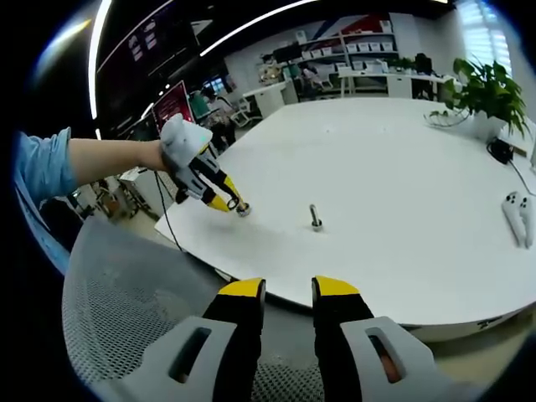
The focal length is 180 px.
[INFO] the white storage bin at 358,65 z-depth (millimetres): 3604
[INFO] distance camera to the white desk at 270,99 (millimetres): 3317
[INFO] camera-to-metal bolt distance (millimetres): 323
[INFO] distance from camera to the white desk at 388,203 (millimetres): 315
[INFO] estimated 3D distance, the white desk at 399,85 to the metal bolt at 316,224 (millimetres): 3026
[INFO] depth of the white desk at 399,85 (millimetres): 1872
